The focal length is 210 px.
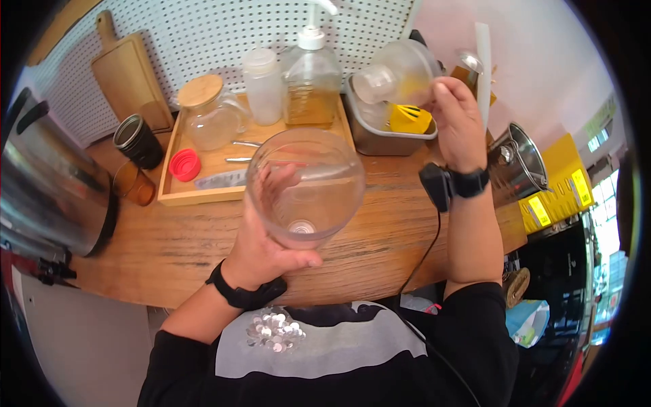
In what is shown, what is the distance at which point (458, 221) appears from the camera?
24.0 centimetres

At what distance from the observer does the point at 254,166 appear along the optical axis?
6.01 inches

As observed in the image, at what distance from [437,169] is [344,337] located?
0.230 metres

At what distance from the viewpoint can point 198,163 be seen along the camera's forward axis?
354mm

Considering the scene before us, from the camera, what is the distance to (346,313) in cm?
24.1

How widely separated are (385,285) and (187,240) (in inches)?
14.26

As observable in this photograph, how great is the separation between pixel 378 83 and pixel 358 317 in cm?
27.2

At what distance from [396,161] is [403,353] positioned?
366mm

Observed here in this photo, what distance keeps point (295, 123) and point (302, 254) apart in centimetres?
29.2

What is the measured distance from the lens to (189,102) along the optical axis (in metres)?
0.274

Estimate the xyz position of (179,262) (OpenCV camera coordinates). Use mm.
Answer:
(-244, 107, 310)

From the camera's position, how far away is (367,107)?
43.0cm

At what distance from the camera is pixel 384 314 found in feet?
0.756

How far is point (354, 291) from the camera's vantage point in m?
0.324

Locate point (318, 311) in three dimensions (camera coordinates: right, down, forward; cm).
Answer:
(0.5, 14.2, 24.8)

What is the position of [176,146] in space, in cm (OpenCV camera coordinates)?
(-29.6, -12.3, 36.9)

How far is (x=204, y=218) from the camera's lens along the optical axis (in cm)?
34.6
